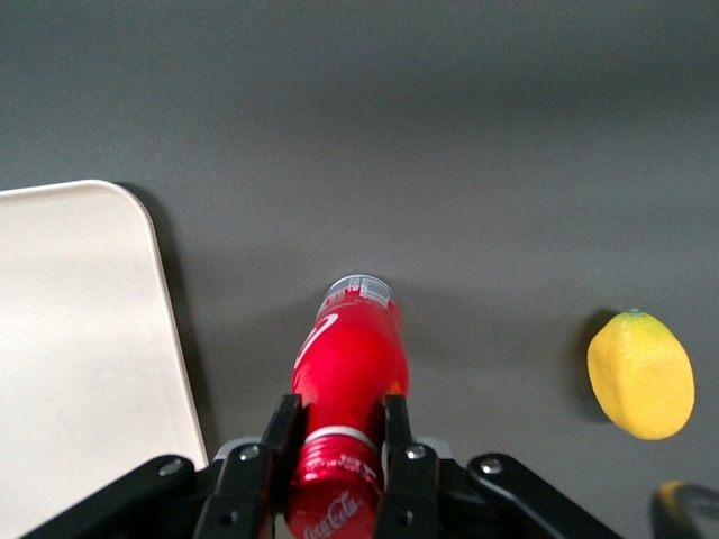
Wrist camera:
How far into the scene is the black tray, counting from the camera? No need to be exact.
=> I can't spot any black tray.
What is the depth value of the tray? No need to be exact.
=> Estimated at 12 in.
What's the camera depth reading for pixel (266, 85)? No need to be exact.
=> About 11 in from the camera.
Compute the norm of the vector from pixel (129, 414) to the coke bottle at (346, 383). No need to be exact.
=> I get 9 in.
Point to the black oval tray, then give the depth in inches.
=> I'd need a view that shows the black oval tray, and this one doesn't.
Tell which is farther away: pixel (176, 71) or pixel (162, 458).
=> I'd go with pixel (176, 71).
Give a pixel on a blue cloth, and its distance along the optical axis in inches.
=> This image doesn't seem to have a blue cloth in it.
